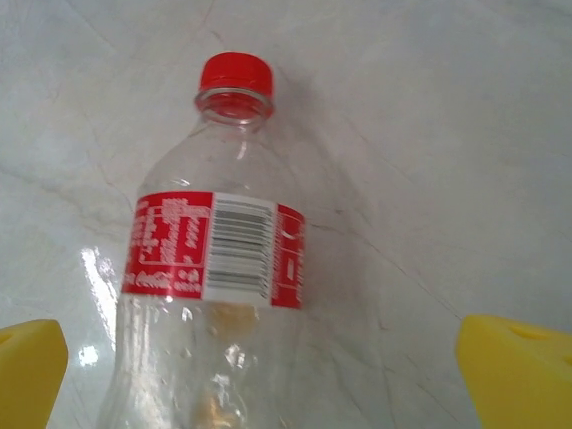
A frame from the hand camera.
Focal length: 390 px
What's the straight-line gap from fingertip to the red cap at 235,71? -> 98 mm
Please report the up or down distance, in the wrist camera image, between the gripper's pointing line and the red-label bottle at 213,249. -> up: 8 mm
Distance from the jaw tips to the red-label bottle at 213,249 along the approach axis? -> 26 mm
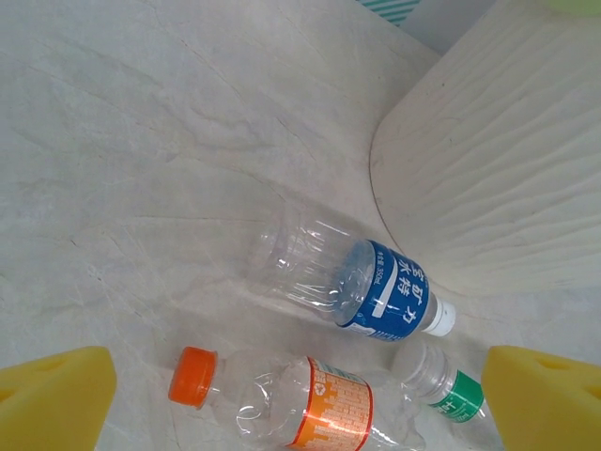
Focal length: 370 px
What's the straight-line gap from fingertip to the orange-capped bottle at 292,405? -> 125 mm
Distance from the jaw tips to the blue-labelled bottle at 362,287 along the approach axis? -> 133 mm
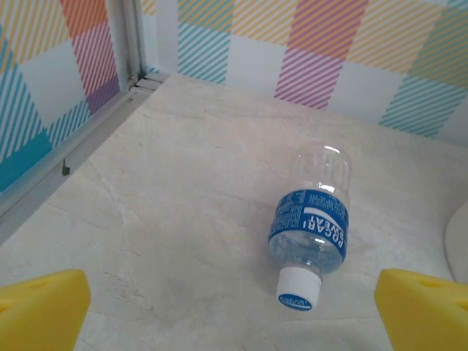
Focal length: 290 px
What's the straight-line gap from fingertip to the blue-labelled bottle at 311,227? -> 139 mm
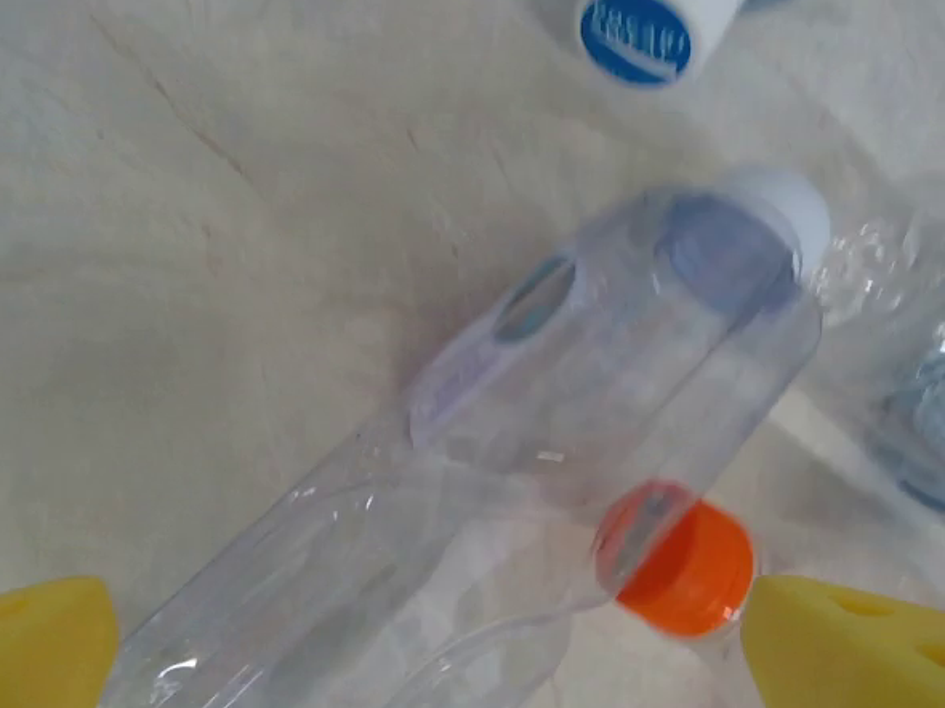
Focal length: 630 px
What's the straight-line gap from fingertip to the orange-capped bottle at 671,558? -> 63 mm
